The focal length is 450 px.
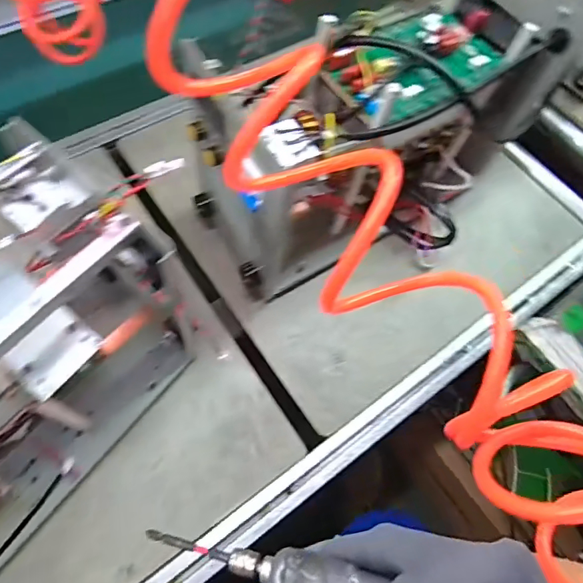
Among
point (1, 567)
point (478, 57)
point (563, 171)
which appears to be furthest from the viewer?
point (563, 171)

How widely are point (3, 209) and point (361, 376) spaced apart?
0.481m

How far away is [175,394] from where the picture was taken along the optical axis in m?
0.601

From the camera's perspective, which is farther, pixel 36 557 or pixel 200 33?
pixel 200 33

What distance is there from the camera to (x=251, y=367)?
2.097ft

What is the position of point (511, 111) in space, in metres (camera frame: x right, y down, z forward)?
(0.323, -0.265, 0.667)

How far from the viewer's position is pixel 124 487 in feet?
1.801

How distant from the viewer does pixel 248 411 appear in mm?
613

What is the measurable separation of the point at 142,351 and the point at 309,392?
23.5cm

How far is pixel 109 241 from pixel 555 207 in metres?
0.807

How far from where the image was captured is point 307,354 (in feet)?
2.152

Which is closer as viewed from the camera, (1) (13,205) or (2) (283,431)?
(1) (13,205)

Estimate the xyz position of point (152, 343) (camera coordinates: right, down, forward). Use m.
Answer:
(-0.190, 0.070, 0.614)

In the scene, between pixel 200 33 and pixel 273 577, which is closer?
pixel 273 577

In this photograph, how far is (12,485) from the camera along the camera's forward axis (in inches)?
20.27

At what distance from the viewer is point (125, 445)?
56.4cm

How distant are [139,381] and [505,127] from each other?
64.5cm

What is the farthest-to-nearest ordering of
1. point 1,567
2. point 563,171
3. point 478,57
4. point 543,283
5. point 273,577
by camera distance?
1. point 563,171
2. point 543,283
3. point 478,57
4. point 1,567
5. point 273,577

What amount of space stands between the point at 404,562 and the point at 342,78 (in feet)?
1.570

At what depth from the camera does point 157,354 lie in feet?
1.994

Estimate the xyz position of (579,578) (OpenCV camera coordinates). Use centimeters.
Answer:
(19.7, 19.6, 32.9)

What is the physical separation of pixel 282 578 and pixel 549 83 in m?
0.676

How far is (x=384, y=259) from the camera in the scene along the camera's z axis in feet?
2.415
